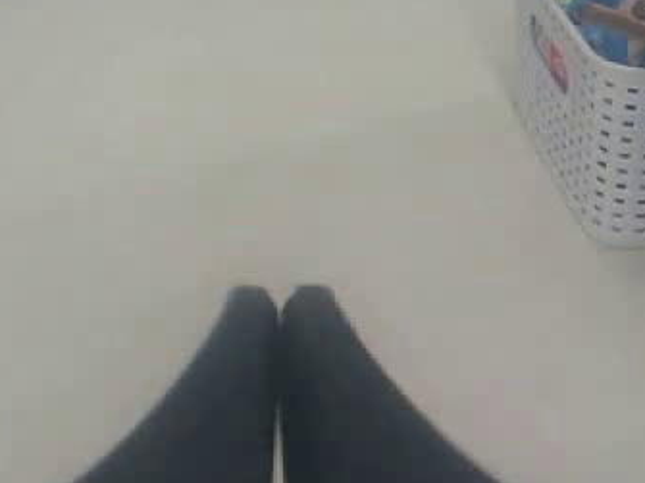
- Quick one: depth of the point at (264, 168)?
- 0.465m
- depth of the point at (497, 12)
- 0.569m
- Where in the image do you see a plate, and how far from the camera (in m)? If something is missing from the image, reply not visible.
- not visible
- How far does the camera sit from the red sticker? If something is missing from the image, reply not visible.
- 0.411m
